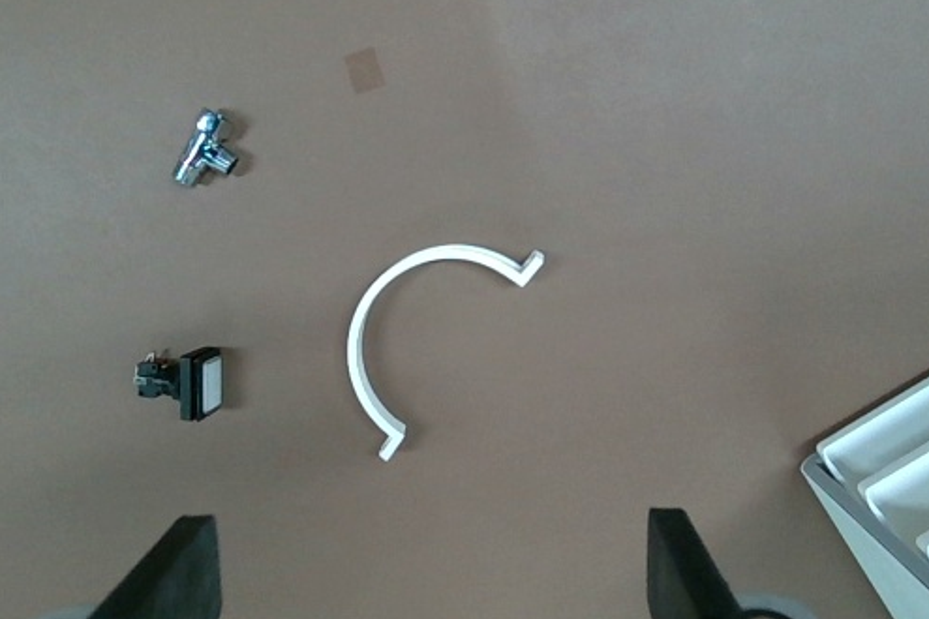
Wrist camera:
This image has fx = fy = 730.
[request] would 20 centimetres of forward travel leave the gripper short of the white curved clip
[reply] yes
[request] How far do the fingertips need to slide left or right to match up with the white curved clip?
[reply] right: 3.8 centimetres
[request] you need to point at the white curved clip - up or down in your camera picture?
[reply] up
